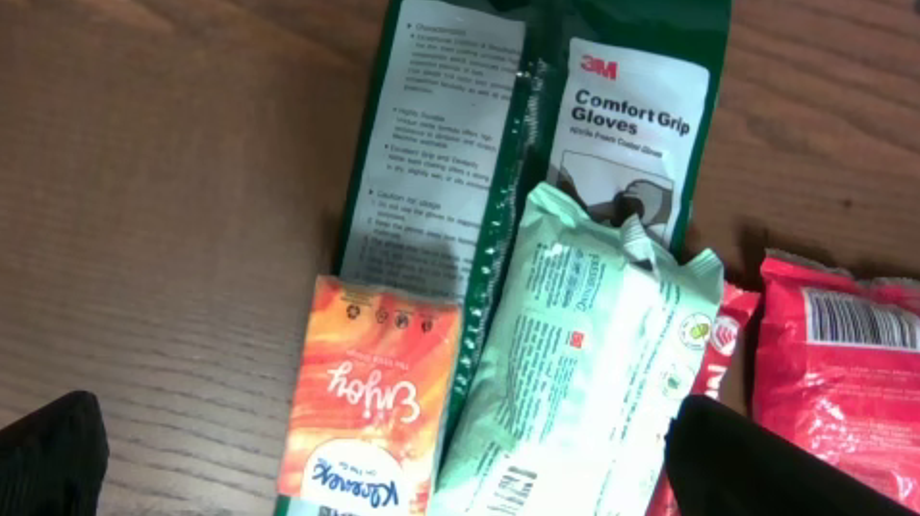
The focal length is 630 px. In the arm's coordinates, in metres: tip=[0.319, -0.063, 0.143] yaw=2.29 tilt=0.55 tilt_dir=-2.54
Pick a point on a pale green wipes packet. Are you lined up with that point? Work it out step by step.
Pale green wipes packet: pixel (605, 312)
Where the gripper would land: (354, 342)
Error right in the picture ≈ 0.087 m
Error up in the picture ≈ 0.009 m
Picture right, in the arm's axes = (cos(yaw), sin(yaw)) = (cos(2.29), sin(2.29)) = (-0.659, 0.752)
Picture up, in the arm's axes = (-sin(yaw), cos(yaw)) = (-0.752, -0.659)
Move = error right * picture right + error up * picture up = 0.087 * (-0.659, 0.752) + 0.009 * (-0.752, -0.659) = (-0.064, 0.059) m
Target = tip + move = (0.319, -0.063) + (-0.064, 0.059) = (0.255, -0.004) m
Length of the move = sqrt((-0.064)^2 + 0.059^2) = 0.087 m
Lined up (within 0.02 m)? 0.087 >= 0.02, so no
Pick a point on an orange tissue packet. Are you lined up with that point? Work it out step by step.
Orange tissue packet: pixel (370, 397)
Where the gripper would land: (354, 342)
Error right in the picture ≈ 0.005 m
Error up in the picture ≈ -0.018 m
Picture right, in the arm's axes = (cos(yaw), sin(yaw)) = (cos(2.29), sin(2.29)) = (-0.659, 0.752)
Picture up, in the arm's axes = (-sin(yaw), cos(yaw)) = (-0.752, -0.659)
Move = error right * picture right + error up * picture up = 0.005 * (-0.659, 0.752) + (-0.018) * (-0.752, -0.659) = (0.010, 0.016) m
Target = tip + move = (0.319, -0.063) + (0.010, 0.016) = (0.329, -0.047) m
Length of the move = sqrt(0.010^2 + 0.016^2) = 0.019 m
Lined up (within 0.02 m)? 0.019 < 0.02, so yes
